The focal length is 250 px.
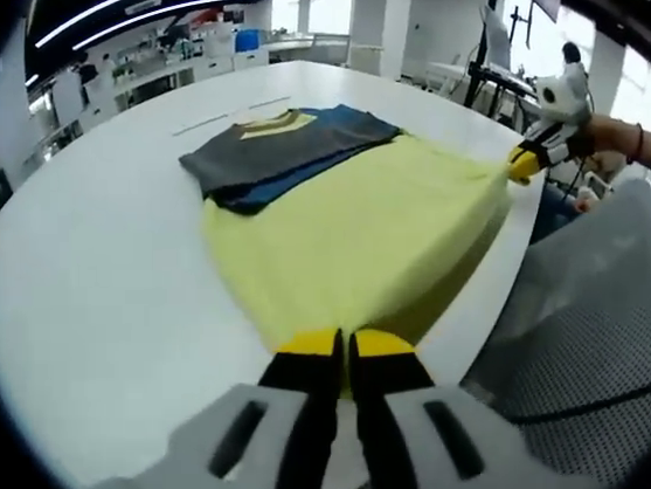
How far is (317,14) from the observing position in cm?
413.0

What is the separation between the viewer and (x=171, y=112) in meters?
0.515

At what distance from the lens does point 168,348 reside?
0.154 meters

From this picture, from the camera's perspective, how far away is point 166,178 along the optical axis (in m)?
0.298

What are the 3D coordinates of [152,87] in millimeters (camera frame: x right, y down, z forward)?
(-2269, -1908, 2064)

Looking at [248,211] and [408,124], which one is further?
[408,124]

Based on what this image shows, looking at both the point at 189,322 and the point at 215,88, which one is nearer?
the point at 189,322

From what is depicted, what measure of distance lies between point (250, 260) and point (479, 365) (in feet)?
0.688

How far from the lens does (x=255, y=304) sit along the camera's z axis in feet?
0.593

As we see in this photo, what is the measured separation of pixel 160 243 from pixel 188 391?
0.155 meters

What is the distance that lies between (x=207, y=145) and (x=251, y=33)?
255.6 cm

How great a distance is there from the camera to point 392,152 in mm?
327

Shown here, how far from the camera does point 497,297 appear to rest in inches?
7.28

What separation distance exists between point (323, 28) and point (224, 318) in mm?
6707

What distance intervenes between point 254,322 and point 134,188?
0.967ft

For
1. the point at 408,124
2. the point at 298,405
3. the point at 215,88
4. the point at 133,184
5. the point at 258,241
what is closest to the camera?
the point at 298,405

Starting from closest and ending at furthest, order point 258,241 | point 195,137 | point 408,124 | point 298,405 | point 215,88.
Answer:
point 298,405 < point 258,241 < point 195,137 < point 408,124 < point 215,88

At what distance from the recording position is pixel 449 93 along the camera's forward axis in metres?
1.916

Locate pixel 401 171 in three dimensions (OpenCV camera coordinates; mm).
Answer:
(96, -92, 292)

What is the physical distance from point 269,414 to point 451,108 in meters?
0.756

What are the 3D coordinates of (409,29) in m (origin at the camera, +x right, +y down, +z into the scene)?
(1.674, -4.408, 3.417)

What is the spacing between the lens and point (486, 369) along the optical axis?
14.3 cm
